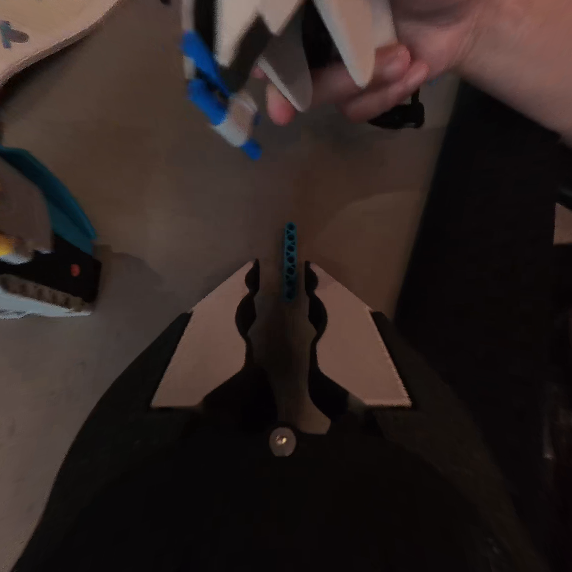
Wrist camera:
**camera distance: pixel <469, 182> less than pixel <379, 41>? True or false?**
false

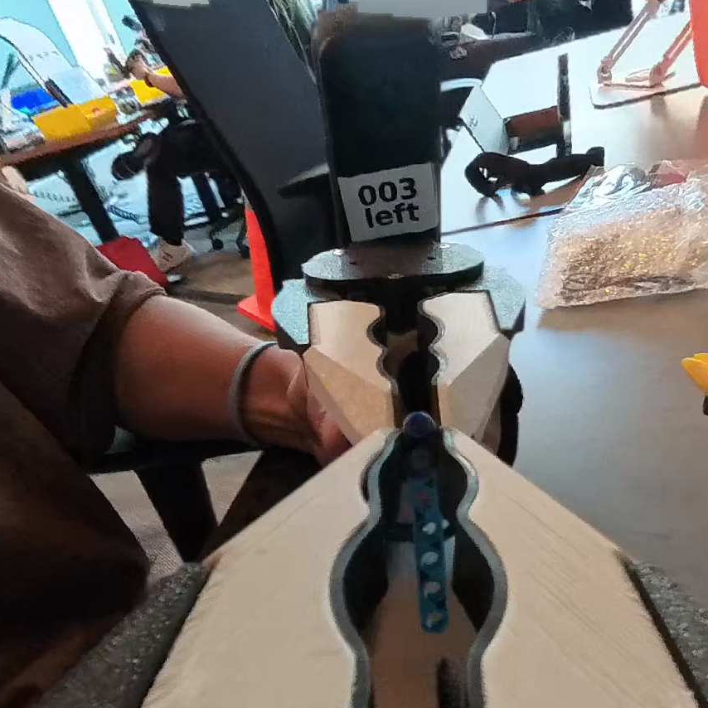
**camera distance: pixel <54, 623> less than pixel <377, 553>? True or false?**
false

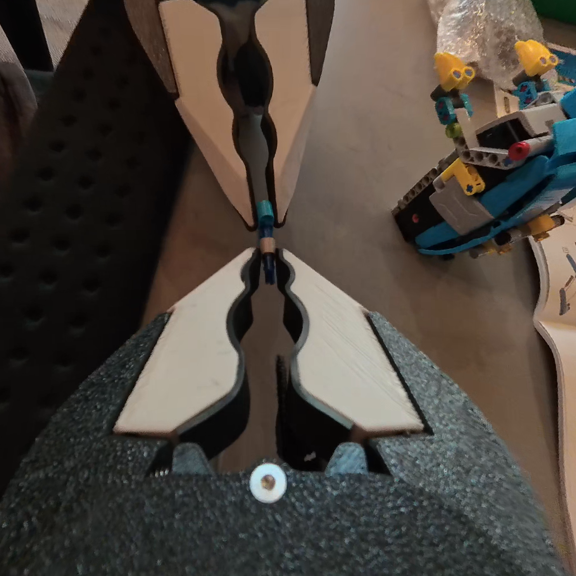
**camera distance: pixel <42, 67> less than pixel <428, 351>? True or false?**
false

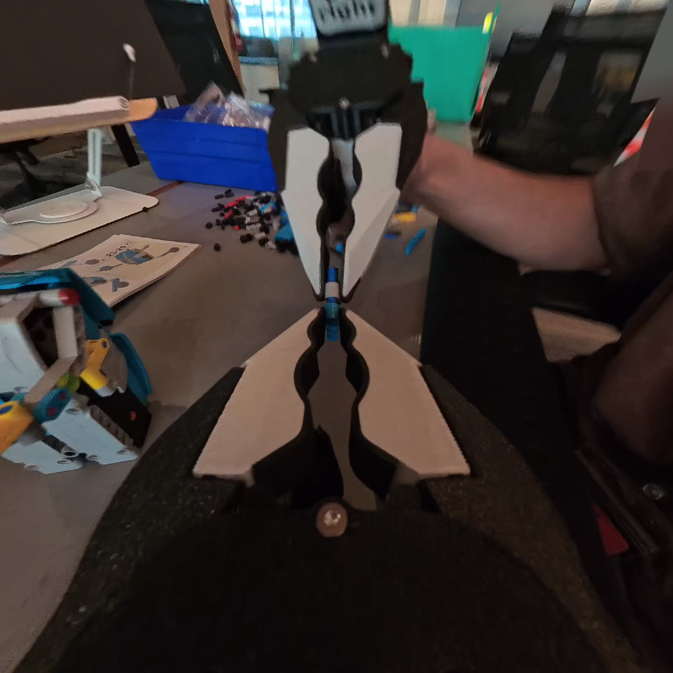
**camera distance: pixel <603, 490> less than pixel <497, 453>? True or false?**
false

